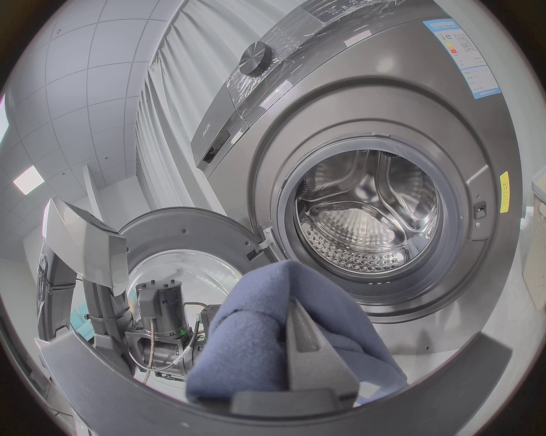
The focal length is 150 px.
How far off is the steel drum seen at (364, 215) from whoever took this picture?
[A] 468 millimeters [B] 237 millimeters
A

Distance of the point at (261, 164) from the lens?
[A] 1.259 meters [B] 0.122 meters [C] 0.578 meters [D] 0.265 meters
D

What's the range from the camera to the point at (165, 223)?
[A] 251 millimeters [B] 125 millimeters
A

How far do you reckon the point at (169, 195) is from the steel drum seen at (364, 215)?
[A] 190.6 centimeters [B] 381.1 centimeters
A

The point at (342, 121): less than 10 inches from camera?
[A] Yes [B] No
A

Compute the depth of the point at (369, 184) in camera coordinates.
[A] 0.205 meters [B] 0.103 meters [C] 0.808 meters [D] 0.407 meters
D

